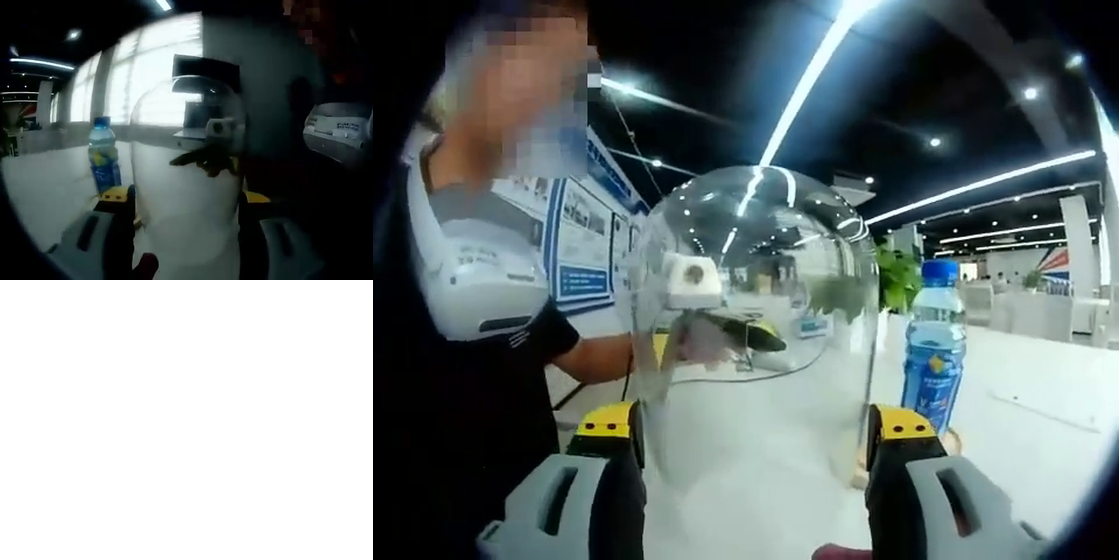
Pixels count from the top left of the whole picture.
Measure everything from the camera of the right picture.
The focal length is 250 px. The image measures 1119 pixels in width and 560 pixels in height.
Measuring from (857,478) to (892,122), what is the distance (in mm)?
3175

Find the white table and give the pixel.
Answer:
(1026, 408)

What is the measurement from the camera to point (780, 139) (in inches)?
97.66

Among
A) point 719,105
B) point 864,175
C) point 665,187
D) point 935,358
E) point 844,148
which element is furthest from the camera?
point 665,187

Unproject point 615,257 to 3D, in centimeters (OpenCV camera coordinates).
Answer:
(-183.4, -38.0, 282.8)

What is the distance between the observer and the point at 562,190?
4.770 feet

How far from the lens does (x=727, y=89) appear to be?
1.905 metres

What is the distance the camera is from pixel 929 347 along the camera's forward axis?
176 mm

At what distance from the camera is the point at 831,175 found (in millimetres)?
3508

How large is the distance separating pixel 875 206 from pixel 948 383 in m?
4.877

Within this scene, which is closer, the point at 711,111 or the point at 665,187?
the point at 711,111

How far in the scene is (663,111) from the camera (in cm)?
215.5

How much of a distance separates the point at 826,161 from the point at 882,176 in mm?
955

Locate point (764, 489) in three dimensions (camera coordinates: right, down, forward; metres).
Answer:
(0.008, 0.200, 0.182)

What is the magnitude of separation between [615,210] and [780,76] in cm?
252.6

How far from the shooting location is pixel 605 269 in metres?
2.543

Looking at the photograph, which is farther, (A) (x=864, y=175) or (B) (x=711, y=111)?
(A) (x=864, y=175)

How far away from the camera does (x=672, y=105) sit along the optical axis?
205.4 cm
